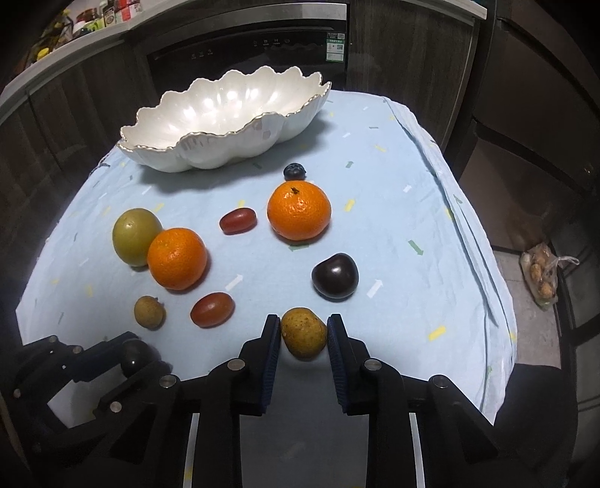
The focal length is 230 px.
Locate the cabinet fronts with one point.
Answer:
[405, 49]

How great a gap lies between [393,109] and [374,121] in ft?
0.21

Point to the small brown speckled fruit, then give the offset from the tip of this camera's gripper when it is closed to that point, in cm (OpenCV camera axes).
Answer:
(303, 332), offset (-0.1, -0.1, -1.9)

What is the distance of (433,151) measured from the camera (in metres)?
0.25

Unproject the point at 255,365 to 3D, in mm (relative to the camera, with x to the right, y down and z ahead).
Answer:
(-19, 41, 81)

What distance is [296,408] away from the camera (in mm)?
110

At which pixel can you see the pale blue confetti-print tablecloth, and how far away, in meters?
(394,233), 0.173 meters

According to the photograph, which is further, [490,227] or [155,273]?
[490,227]

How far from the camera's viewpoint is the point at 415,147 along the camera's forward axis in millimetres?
248

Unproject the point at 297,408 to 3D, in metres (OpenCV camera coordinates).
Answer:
(-0.004, 0.084, 0.110)

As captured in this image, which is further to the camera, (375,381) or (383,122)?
(383,122)

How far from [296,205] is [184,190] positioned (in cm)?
14.4

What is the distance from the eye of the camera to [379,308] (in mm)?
141

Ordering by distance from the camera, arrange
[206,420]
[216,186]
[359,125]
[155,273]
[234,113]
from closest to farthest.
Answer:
[206,420]
[155,273]
[216,186]
[359,125]
[234,113]

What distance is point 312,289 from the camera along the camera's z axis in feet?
0.50

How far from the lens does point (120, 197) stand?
0.726 feet

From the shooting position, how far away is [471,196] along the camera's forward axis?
55.0 centimetres

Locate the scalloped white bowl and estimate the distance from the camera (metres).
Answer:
[224, 116], 0.306 metres

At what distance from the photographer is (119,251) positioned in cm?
14.2

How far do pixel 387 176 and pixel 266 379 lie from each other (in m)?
0.21

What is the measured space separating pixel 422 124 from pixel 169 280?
70.0cm
